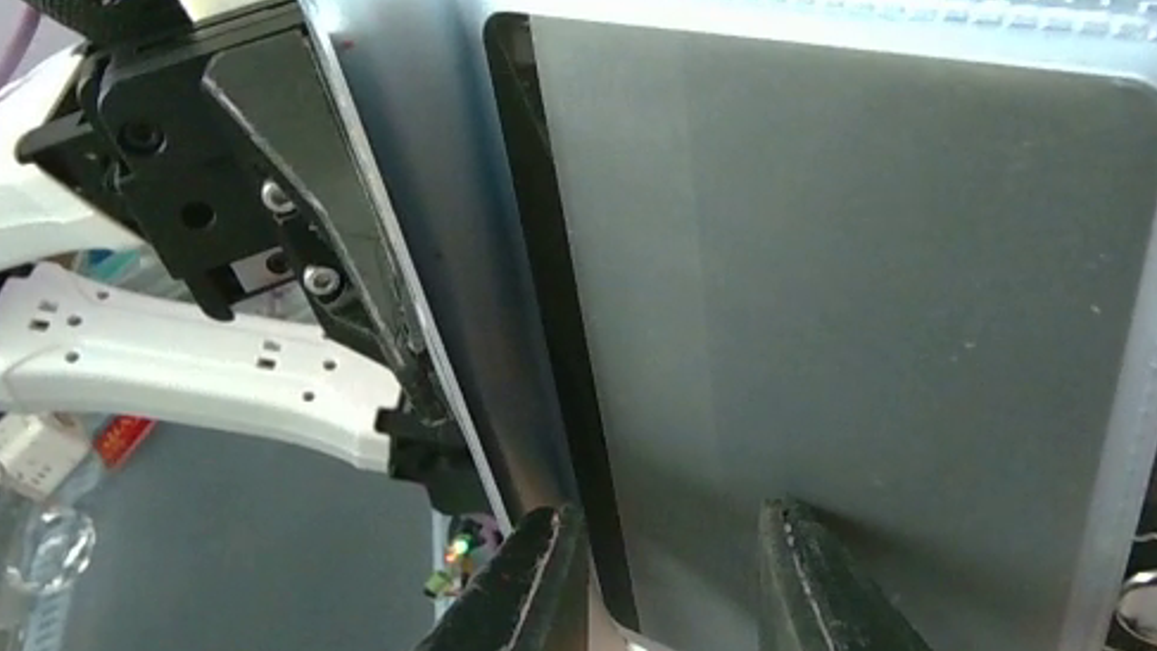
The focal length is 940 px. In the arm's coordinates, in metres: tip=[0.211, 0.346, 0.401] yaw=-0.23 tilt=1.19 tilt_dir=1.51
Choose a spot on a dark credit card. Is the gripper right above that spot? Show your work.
Dark credit card: at (863, 350)
Spot straight below the gripper: (722, 597)
Error right in the picture ≈ 0.025 m
Error up in the picture ≈ 0.008 m
Picture right, in the arm's axes = (cos(yaw), sin(yaw)) = (cos(-0.23), sin(-0.23)) = (0.974, -0.228)
Picture up, in the arm's axes = (-sin(yaw), cos(yaw)) = (0.228, 0.974)
Move = error right × picture right + error up × picture up = 0.025 × (0.974, -0.228) + 0.008 × (0.228, 0.974) = (0.026, 0.002) m
Goal = tip + move = (0.211, 0.346) + (0.026, 0.002) = (0.237, 0.348) m
Length of the move = √(0.026² + 0.002²) = 0.026 m
Lined up (within 0.02 m)? 0.026 ≥ 0.02, so no
